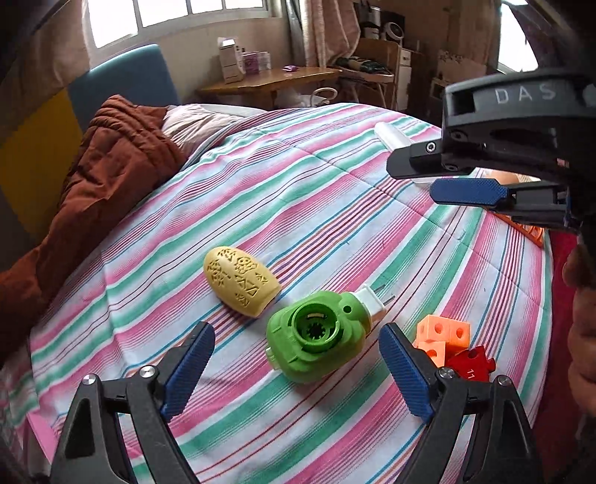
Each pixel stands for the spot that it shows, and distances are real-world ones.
range pixel (200, 211) to pixel (253, 350)	0.18 m.
line length pixel (172, 343) to pixel (316, 420)	0.13 m.
pixel (412, 229) observed depth	0.22 m.
front-most of pixel (316, 420), pixel (231, 112)	Pixel (316, 420).
distance pixel (231, 112) to pixel (412, 229)	0.58 m.
camera depth of pixel (338, 70)	0.80 m.
pixel (172, 343) distance to camera	0.16 m.
